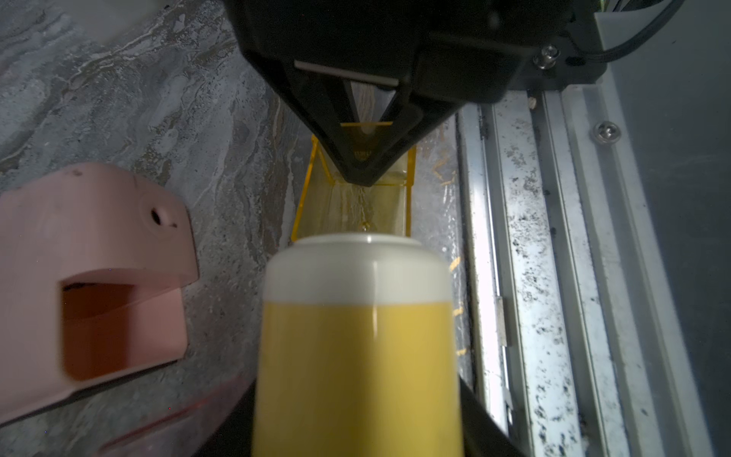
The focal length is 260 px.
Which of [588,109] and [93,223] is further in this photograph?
[588,109]

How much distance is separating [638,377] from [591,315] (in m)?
0.027

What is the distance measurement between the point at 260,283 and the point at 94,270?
0.199 ft

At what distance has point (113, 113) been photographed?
160mm

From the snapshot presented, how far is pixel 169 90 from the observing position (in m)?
0.162

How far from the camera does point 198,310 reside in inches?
5.02

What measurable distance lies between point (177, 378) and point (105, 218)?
77 mm

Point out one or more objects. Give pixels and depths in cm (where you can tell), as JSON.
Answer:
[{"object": "metal rail", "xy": [533, 238], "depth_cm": 12.8}, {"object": "yellow pencil sharpener", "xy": [355, 356]}, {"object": "pink sharpener", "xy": [98, 297]}]

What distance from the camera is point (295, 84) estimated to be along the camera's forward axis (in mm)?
82

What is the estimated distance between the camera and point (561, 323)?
0.386ft

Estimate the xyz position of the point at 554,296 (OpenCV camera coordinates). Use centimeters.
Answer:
(9.2, 3.6, 12.1)

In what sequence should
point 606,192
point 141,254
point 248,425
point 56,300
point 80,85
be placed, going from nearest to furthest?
point 248,425, point 56,300, point 141,254, point 606,192, point 80,85

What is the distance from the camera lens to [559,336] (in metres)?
0.116

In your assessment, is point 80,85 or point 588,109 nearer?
point 588,109

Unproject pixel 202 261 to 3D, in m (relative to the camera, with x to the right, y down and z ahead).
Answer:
(-0.082, 0.022, 0.134)

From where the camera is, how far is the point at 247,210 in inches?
5.49

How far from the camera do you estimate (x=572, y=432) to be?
107 millimetres
